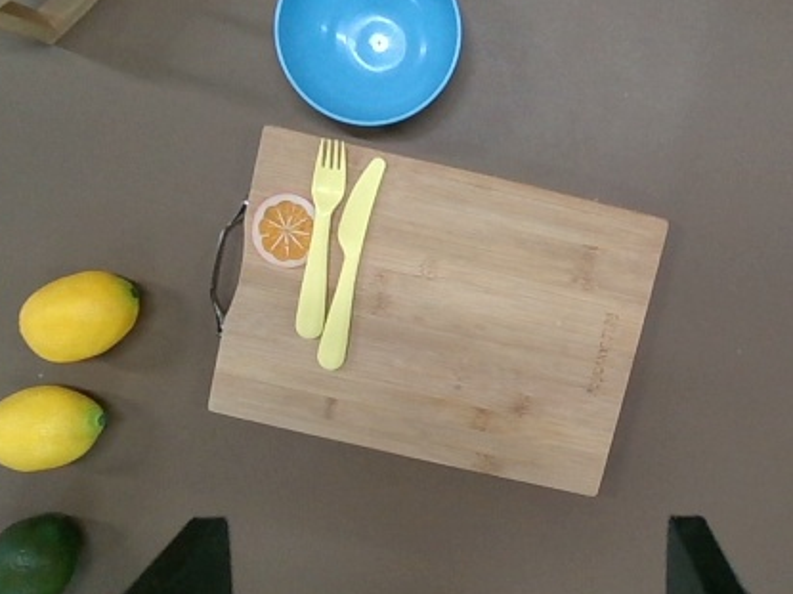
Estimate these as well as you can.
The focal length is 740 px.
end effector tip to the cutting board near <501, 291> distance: 43.1cm.
